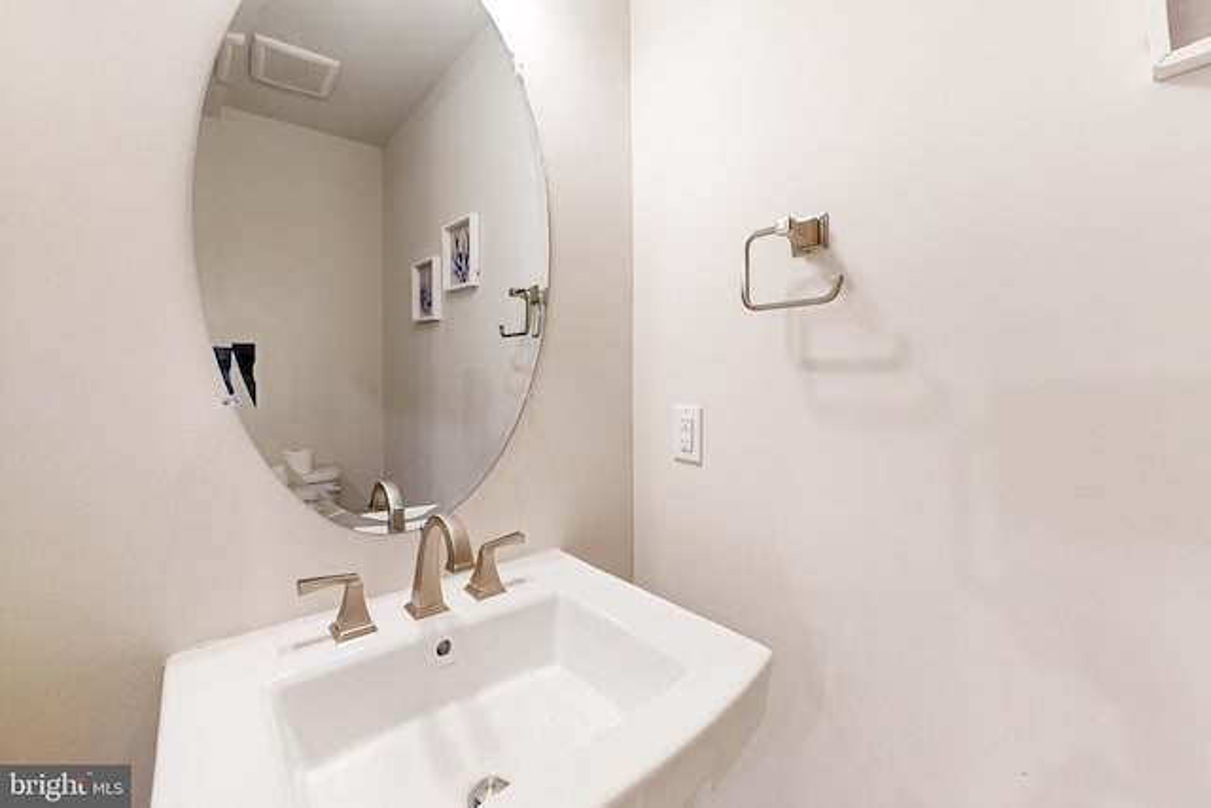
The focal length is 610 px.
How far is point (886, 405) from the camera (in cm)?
82.6
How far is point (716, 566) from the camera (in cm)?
106.0
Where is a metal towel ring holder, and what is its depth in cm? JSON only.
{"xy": [799, 246], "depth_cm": 89.2}
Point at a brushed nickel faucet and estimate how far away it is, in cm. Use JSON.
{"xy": [432, 562], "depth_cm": 84.5}
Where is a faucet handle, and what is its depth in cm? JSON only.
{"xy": [349, 604], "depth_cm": 79.9}
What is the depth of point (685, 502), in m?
1.116
